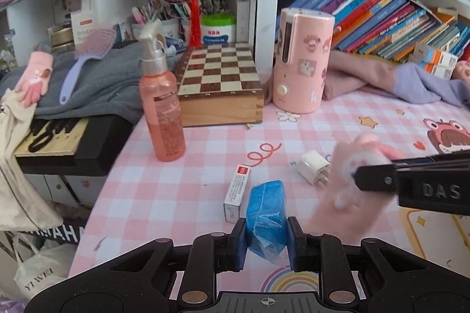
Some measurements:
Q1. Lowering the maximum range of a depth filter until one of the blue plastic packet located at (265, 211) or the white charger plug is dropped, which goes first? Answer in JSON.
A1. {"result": "the white charger plug"}

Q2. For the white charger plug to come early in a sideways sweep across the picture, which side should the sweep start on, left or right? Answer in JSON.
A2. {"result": "right"}

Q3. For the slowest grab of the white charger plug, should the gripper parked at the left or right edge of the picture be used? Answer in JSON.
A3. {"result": "left"}

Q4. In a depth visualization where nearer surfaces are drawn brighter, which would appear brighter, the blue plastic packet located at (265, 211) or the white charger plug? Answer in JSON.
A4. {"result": "the blue plastic packet"}

